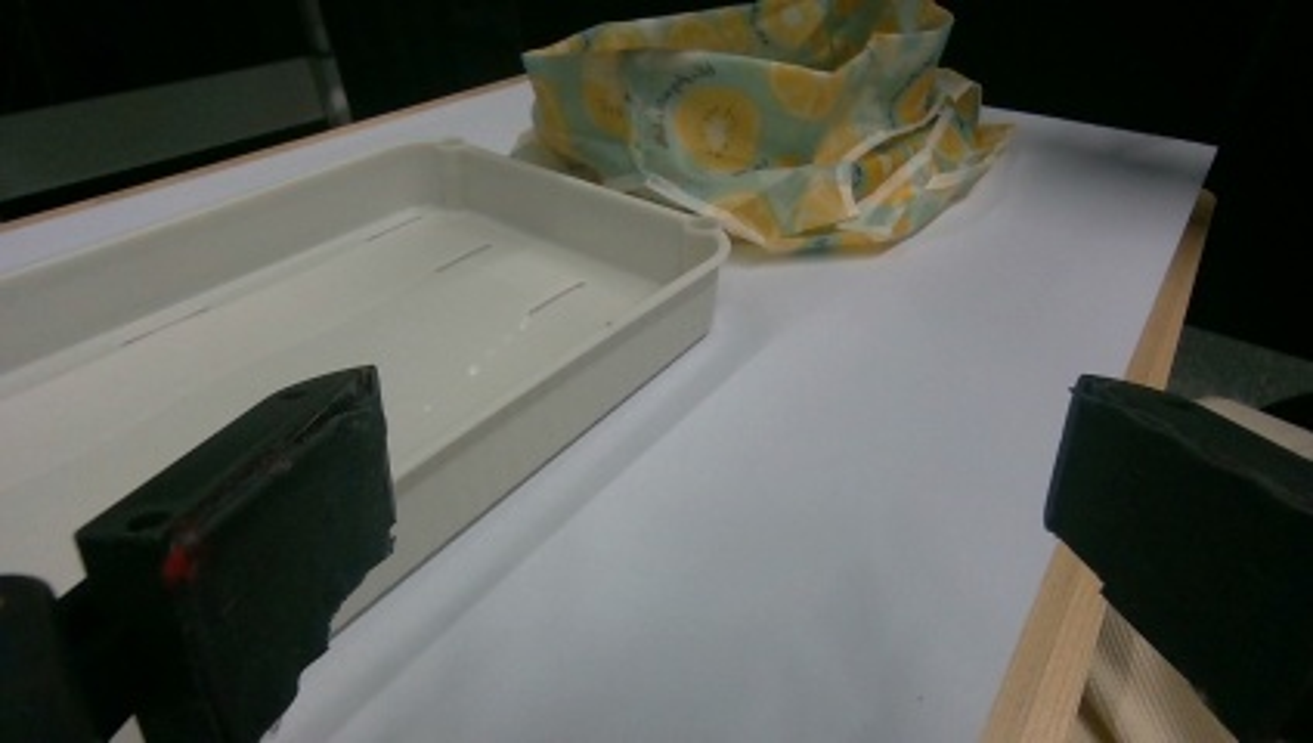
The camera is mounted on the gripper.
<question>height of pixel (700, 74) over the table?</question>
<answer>0.079 metres</answer>
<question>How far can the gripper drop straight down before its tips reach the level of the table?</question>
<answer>0.088 metres</answer>
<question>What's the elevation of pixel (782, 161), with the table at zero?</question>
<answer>0.036 metres</answer>
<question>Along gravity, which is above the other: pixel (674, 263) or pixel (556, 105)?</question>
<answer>pixel (556, 105)</answer>
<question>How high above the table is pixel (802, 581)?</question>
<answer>0.000 metres</answer>
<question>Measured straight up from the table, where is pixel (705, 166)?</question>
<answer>0.039 metres</answer>
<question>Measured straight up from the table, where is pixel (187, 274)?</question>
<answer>0.017 metres</answer>
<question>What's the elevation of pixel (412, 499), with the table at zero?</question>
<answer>0.025 metres</answer>
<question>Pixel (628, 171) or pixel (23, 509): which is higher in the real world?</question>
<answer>pixel (628, 171)</answer>
